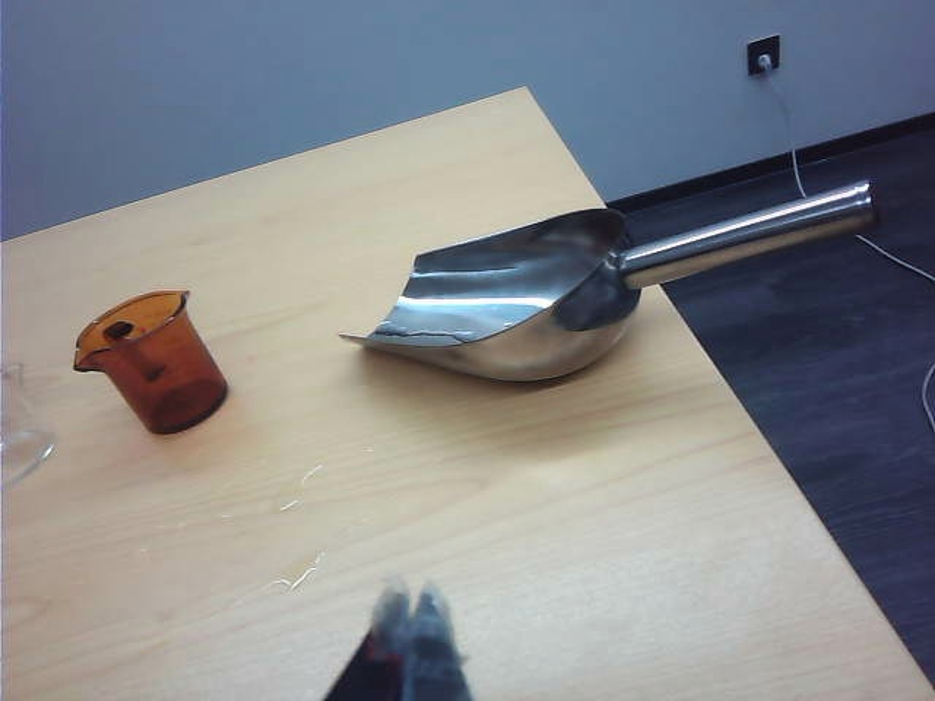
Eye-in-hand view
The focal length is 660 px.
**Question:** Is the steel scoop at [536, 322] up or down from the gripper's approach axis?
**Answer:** down

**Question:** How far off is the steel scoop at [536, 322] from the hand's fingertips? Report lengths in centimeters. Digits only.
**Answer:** 19.9

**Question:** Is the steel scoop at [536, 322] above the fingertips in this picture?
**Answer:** yes

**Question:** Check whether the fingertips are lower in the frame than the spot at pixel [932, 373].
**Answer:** yes

